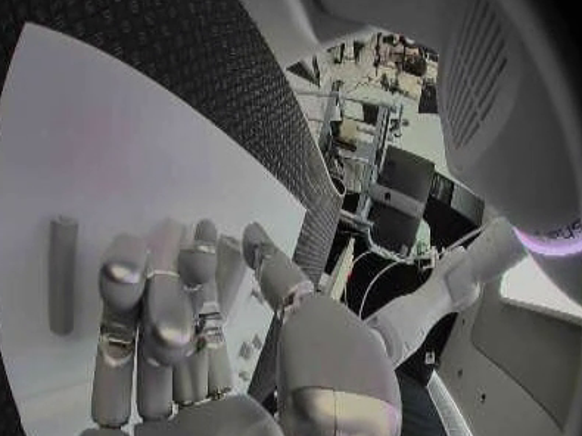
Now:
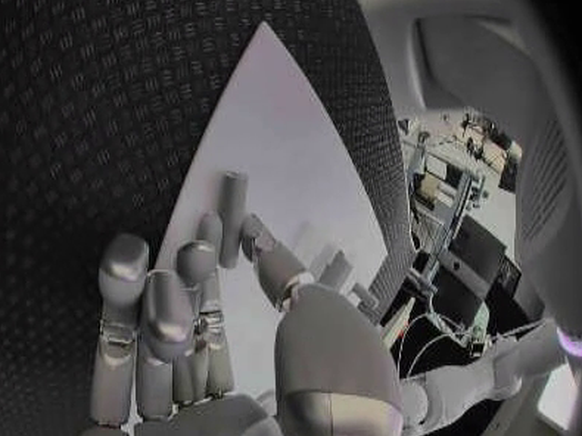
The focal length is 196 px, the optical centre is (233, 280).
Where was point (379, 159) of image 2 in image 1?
[266, 115]
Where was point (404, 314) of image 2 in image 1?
[347, 257]
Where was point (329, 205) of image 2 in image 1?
[201, 193]
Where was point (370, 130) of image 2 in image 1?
[242, 85]
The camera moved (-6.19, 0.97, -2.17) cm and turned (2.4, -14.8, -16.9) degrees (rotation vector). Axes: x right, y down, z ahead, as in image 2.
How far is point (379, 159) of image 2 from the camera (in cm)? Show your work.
Same point in image 1: (266, 115)
Lens distortion: too large to triangulate
Depth ≈ 18.2 cm
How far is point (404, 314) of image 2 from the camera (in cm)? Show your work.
Same point in image 1: (347, 257)
Lens distortion: too large to triangulate
Depth ≈ 101.9 cm
